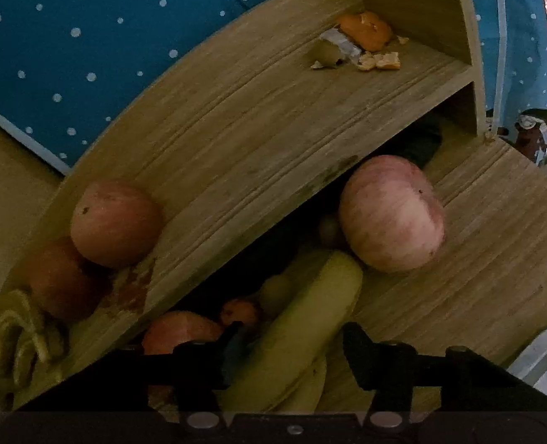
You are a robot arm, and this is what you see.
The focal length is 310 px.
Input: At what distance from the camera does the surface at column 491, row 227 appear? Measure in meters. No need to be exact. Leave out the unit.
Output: 0.16
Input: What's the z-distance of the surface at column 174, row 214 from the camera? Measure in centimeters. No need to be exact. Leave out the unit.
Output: 22
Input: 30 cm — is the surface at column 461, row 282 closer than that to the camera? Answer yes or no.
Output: Yes
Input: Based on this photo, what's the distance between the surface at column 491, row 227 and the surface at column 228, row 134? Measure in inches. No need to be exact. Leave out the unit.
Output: 8
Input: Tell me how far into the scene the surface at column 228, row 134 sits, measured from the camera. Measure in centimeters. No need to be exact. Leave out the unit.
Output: 23
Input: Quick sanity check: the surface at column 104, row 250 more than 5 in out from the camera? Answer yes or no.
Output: Yes
